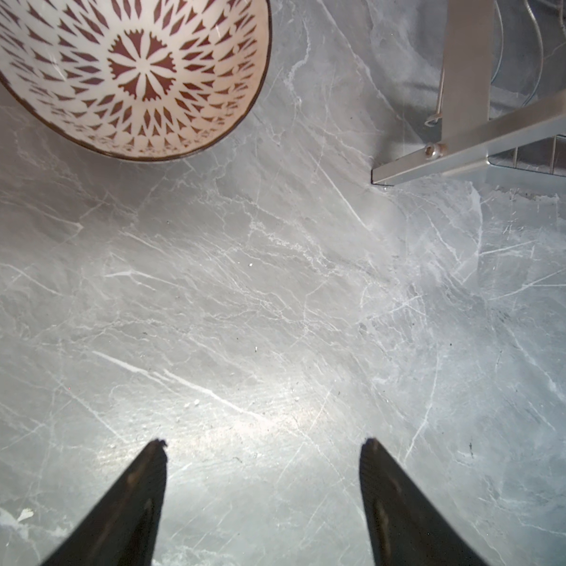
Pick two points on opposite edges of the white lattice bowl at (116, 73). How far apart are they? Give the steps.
Real size: about 9.9 cm
Edge pixels: (0, 80), (263, 80)
Apparent size = 263 - 0 = 263 px
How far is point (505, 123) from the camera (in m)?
0.139
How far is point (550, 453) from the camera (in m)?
0.317
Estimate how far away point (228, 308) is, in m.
0.203
